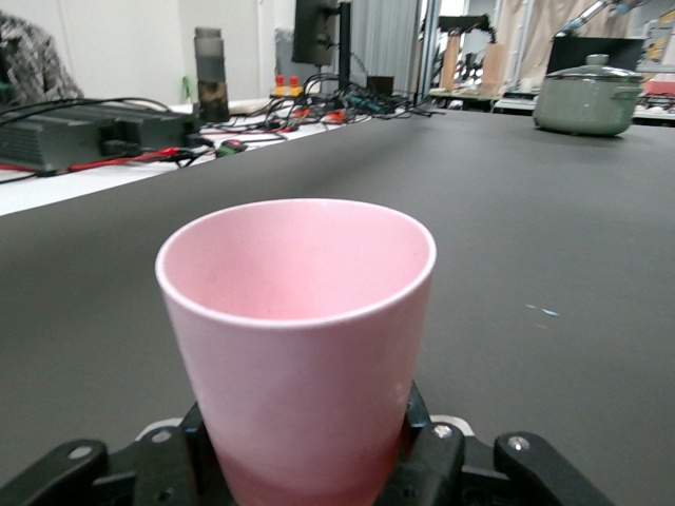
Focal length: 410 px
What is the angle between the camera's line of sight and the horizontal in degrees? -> 24 degrees.
